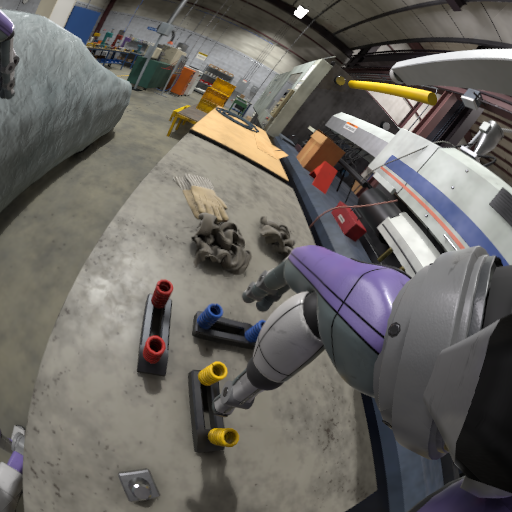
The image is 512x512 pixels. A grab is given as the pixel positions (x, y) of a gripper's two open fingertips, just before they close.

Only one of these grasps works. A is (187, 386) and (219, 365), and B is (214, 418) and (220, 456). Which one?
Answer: B

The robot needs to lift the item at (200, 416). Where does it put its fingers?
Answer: [[213, 414], [214, 459]]

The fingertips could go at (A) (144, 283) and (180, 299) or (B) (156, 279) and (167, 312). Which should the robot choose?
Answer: B

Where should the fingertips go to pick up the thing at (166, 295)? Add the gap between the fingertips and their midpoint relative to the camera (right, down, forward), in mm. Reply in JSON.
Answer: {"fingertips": [[141, 292], [178, 307]], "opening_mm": 73, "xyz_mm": [-173, 79, 363]}

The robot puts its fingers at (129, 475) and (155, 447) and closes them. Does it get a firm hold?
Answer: No

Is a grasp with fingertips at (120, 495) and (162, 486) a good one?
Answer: Yes

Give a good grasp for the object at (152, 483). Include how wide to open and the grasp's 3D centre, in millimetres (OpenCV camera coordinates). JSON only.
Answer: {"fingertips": [[116, 487], [160, 483]], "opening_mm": 68, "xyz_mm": [-167, 328, 152]}

